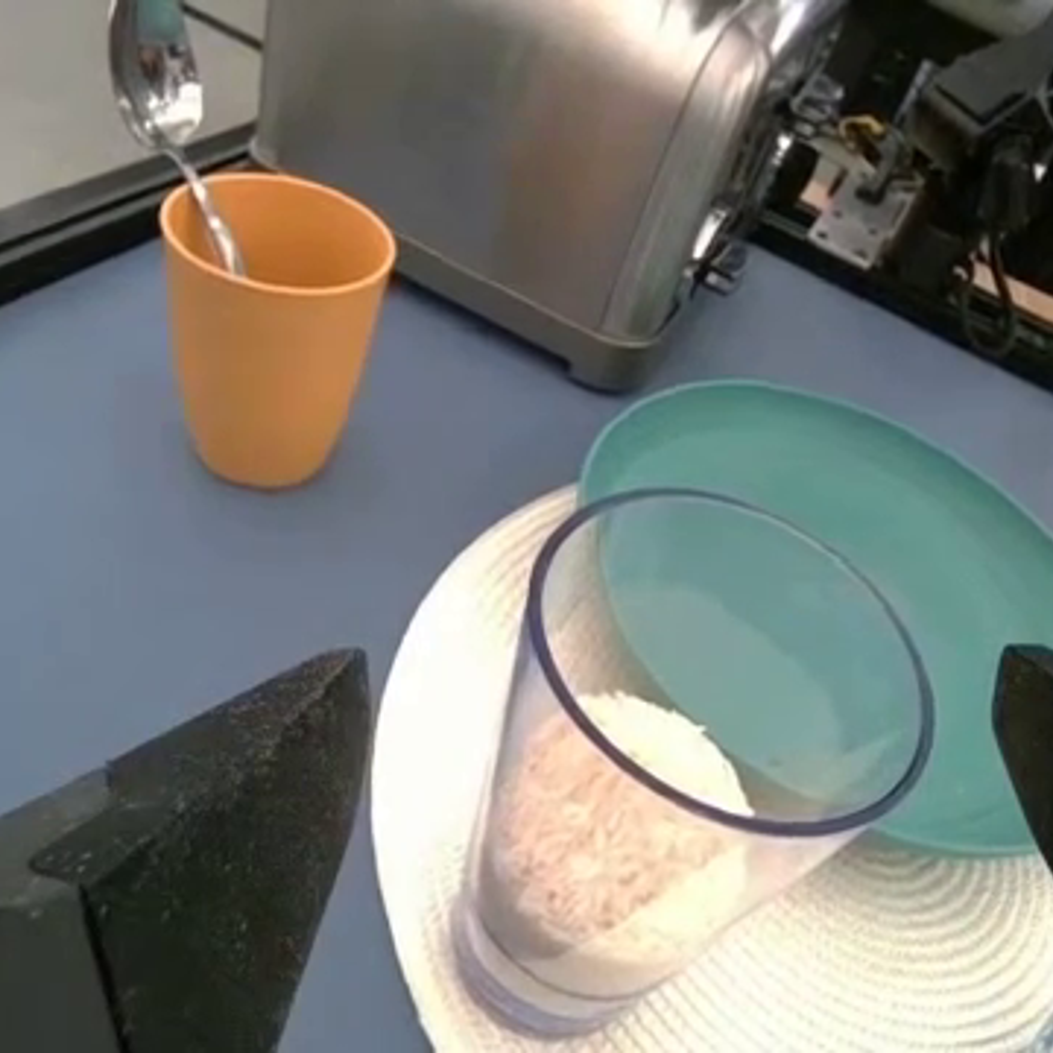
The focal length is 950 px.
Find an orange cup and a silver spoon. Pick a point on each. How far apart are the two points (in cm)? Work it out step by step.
Orange cup: at (273, 331), depth ≈ 32.5 cm
Silver spoon: at (156, 62), depth ≈ 30.6 cm
Offset across the image ≈ 9.1 cm
Depth offset = 32.5 − 30.6 = 1.9 cm
Total distance = √(offset across the image² + depth offset²) = √(9.1² + 1.9²) = 9.3 cm
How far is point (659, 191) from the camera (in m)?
0.433
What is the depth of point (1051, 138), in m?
0.611
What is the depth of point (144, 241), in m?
0.481
